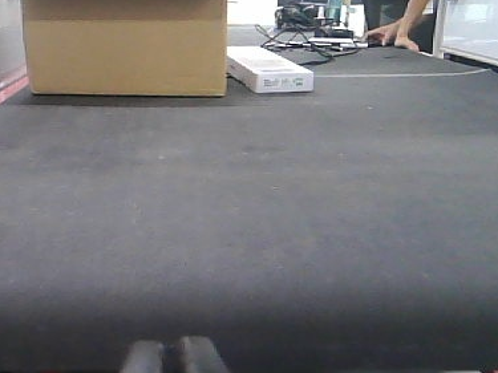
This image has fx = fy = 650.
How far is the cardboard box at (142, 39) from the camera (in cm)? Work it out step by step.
Real size ≈ 35.0 cm
Opposite edges: (23, 39), (226, 39)
Size in the image = 226 − 23 = 203 px
Distance from the camera = focal length × real size / size in the image = 650 × 35.0 / 203 = 112.1 cm
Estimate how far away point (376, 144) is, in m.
0.888
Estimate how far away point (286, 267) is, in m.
0.617
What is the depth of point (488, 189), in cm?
66.2
